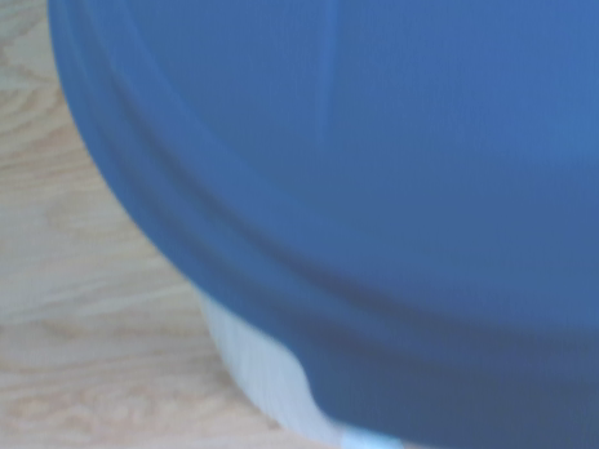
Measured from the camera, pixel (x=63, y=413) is 28.7 cm away.
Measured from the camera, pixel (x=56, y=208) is 31.5 cm away.
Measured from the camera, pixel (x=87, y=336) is 29.7 cm away.
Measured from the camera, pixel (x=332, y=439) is 28.2 cm away.
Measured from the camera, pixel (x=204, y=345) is 29.8 cm away.
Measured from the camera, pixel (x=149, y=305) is 30.3 cm away.
